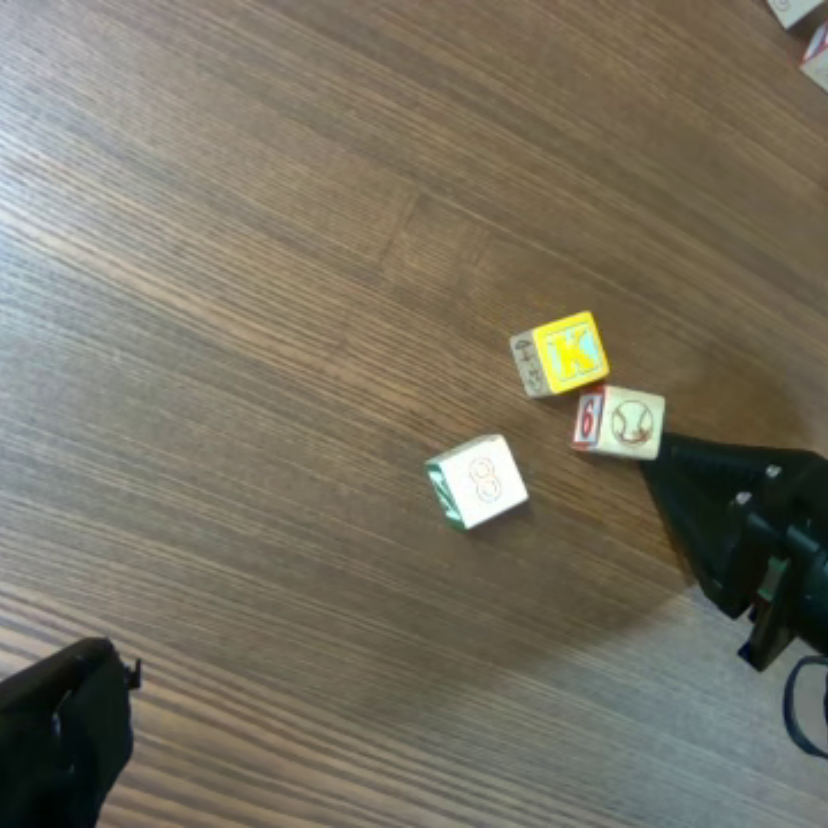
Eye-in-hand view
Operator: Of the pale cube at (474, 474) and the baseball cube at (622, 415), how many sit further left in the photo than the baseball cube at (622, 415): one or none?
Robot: one
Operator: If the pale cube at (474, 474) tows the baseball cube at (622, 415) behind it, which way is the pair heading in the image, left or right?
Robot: left
